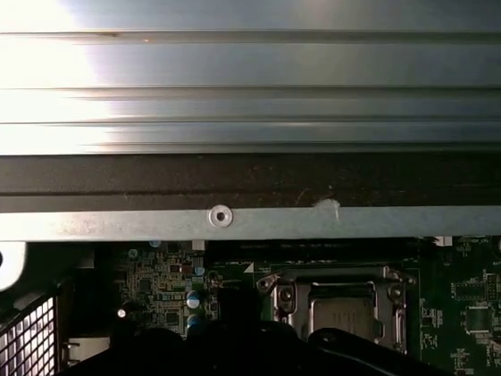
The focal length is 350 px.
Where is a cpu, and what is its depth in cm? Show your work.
Position in the image: (342, 311)
Opposite edges: (309, 315), (375, 319)
Size in pixels = √((375 - 309)² + (319 - 315)²) = 66 px
True size ≈ 4.1 cm
Depth = focal length · true size / size in pixels = 350 · 4.1 / 66 = 21.7 cm
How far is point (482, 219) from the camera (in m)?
0.077
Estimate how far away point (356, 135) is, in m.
0.255
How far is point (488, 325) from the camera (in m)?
0.226
